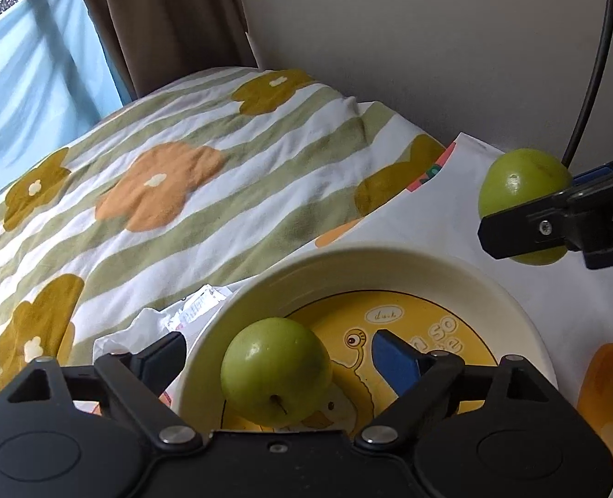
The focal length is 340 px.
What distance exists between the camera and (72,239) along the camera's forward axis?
58.3 cm

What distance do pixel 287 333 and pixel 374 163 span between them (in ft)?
1.636

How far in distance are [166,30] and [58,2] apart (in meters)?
0.476

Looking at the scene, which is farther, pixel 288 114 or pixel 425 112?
pixel 425 112

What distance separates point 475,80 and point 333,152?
388mm

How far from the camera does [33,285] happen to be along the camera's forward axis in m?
0.521

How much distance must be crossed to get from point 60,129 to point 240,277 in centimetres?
117.0

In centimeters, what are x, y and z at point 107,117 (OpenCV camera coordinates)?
(-65.2, -44.6, 94.1)

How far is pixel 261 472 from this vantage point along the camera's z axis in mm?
51

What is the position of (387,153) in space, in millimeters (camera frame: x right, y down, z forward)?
(148, -172, 591)

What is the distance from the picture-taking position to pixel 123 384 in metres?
0.076

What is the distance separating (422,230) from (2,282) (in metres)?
0.852

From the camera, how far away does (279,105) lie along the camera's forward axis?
75.9 centimetres

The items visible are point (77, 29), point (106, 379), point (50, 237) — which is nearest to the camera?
point (106, 379)

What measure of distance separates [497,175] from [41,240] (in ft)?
2.728

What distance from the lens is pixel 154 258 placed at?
524 millimetres

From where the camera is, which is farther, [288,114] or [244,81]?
[244,81]

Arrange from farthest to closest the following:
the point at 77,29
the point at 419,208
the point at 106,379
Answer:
the point at 77,29 → the point at 419,208 → the point at 106,379

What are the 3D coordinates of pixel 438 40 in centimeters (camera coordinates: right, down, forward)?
(30.9, -47.3, 63.6)

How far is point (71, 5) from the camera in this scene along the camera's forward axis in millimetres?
803

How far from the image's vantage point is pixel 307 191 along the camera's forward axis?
558 millimetres

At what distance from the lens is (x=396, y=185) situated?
0.549 metres

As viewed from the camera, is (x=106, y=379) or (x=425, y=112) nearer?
(x=106, y=379)
